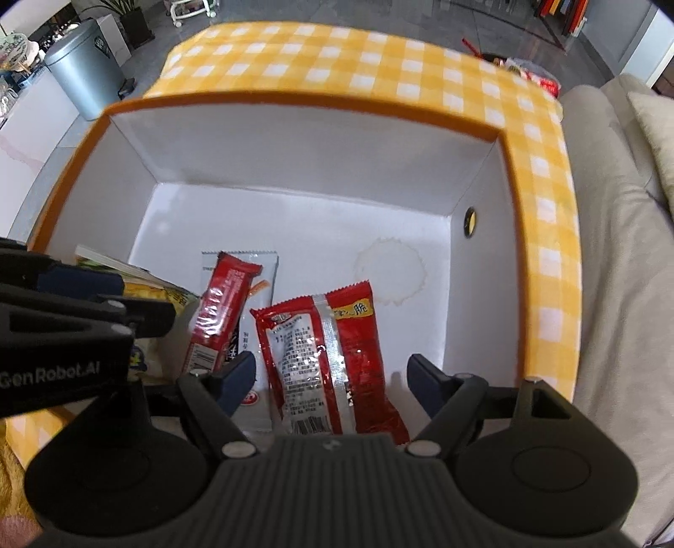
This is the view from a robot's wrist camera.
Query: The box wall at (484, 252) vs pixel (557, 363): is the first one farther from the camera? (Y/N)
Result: N
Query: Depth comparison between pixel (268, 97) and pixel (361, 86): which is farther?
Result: Farther: pixel (361, 86)
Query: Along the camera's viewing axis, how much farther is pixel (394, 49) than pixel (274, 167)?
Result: by 11.2 cm
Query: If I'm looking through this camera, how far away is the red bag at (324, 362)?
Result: 20.1 cm.
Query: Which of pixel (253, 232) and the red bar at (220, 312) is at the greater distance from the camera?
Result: Pixel (253, 232) is the farther one.
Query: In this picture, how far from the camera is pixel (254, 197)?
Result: The depth is 26.9 cm.
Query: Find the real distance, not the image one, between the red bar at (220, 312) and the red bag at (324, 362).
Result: Close to 8.2 cm.
